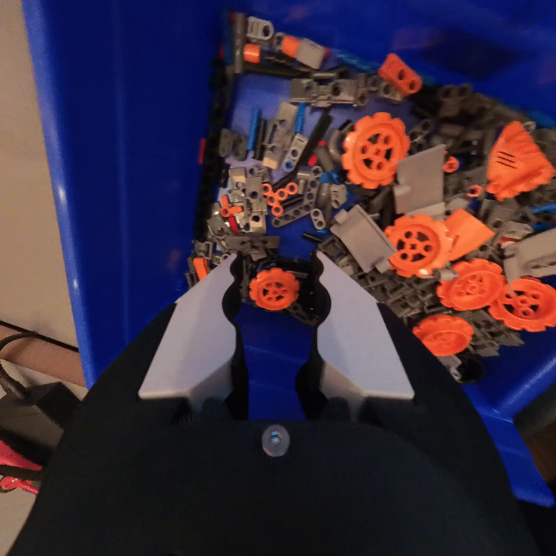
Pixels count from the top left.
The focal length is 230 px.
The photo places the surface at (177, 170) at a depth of 13.7 cm.
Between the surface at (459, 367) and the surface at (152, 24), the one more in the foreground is the surface at (152, 24).
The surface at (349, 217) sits 15.9 cm from the camera.
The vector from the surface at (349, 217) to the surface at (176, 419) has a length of 14.6 cm.
